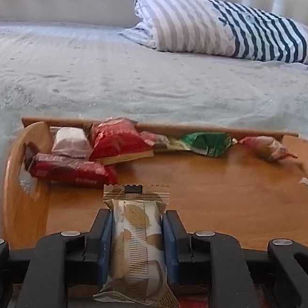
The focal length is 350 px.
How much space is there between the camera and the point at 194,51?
4.017ft

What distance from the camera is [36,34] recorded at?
1174 millimetres

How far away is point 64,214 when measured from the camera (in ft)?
0.905

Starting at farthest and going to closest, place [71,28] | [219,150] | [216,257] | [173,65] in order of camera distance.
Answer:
[71,28]
[173,65]
[219,150]
[216,257]

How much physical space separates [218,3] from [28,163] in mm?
1373

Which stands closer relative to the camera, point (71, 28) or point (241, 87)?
point (241, 87)

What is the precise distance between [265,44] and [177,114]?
0.965 m

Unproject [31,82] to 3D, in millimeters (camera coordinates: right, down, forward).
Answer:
(-228, -133, 622)

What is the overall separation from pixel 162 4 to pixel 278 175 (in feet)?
3.497

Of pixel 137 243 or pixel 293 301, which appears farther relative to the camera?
pixel 137 243

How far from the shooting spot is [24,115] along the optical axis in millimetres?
426

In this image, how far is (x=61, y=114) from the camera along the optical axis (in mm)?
471

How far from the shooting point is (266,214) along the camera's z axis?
12.38 inches

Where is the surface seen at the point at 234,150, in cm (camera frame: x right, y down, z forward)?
(10.0, -0.4, 43.7)

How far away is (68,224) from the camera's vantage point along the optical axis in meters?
0.265

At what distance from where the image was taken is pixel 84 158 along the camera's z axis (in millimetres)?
355

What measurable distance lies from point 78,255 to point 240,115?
509 millimetres
